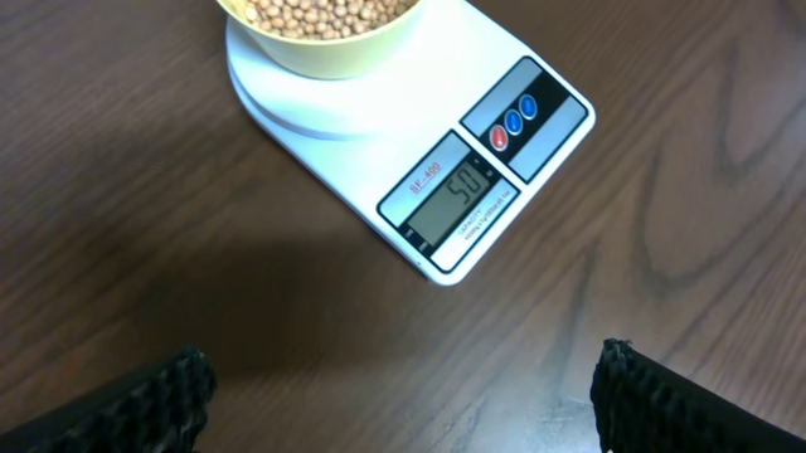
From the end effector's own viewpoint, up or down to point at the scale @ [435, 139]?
up

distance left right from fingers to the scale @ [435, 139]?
1.7 cm to the right

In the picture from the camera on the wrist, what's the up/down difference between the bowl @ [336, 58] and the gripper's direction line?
5.8 cm up

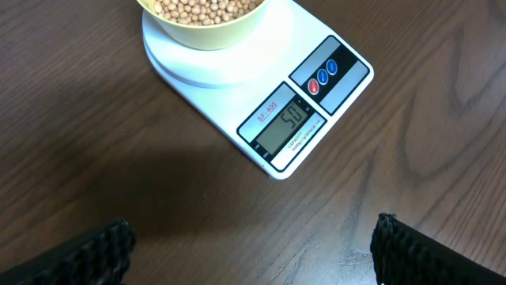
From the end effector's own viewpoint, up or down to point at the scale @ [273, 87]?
up

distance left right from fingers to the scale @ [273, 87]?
1.7 cm to the right

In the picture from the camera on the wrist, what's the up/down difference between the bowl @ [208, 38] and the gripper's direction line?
5.6 cm up

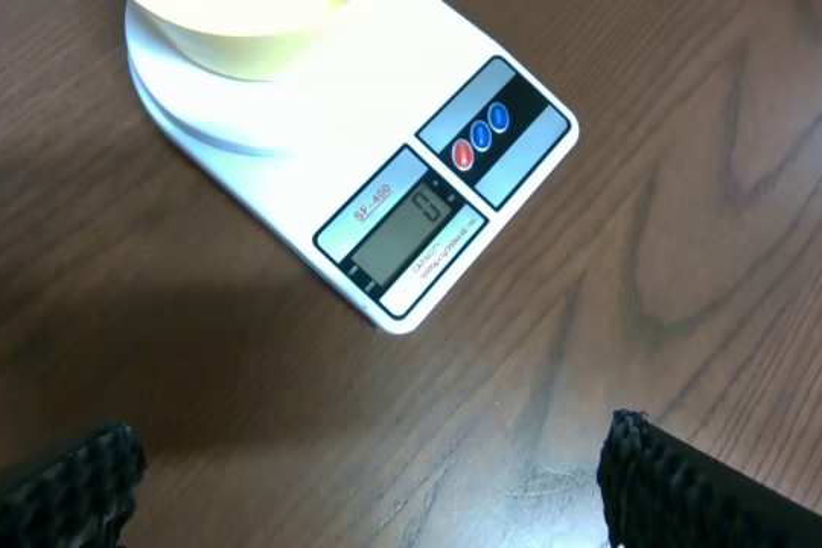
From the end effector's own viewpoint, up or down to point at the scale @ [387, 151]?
up

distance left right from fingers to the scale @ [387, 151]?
0.7 cm to the right

